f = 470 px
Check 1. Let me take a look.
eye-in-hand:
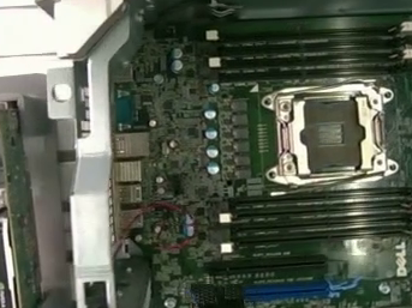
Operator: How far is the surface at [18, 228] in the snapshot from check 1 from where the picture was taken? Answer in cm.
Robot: Roughly 30.4 centimetres.
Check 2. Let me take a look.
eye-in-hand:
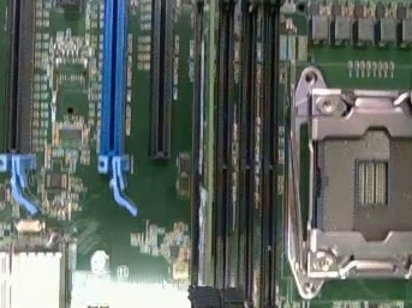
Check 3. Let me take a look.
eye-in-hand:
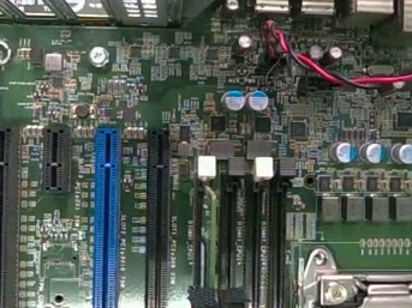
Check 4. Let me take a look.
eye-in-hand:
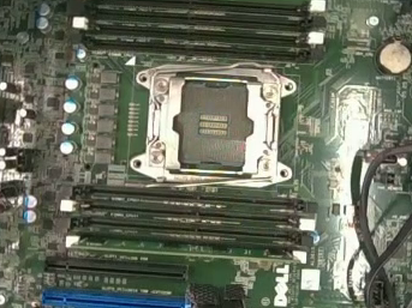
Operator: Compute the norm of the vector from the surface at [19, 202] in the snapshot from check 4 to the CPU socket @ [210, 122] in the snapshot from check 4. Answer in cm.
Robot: ~13.4 centimetres
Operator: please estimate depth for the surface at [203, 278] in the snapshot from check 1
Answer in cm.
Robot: Depth: 36.6 centimetres.
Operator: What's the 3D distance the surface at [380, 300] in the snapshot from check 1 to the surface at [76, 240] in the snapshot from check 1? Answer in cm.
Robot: Approximately 26.2 centimetres.
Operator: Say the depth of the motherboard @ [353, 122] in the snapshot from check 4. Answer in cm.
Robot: Depth: 30.6 centimetres.
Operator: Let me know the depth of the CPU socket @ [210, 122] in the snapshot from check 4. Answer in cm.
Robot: The depth is 30.3 centimetres.
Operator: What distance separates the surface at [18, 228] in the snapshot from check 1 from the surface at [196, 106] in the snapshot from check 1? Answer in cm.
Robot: Approximately 15.2 centimetres.
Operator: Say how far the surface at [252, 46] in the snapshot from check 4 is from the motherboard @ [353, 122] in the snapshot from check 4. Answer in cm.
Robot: I get 8.2 centimetres.
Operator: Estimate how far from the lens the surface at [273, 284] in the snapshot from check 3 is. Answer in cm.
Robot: The surface at [273, 284] in the snapshot from check 3 sits about 19.8 centimetres away.
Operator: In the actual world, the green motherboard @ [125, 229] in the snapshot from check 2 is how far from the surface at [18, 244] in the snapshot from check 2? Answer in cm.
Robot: That's roughly 4.7 centimetres.
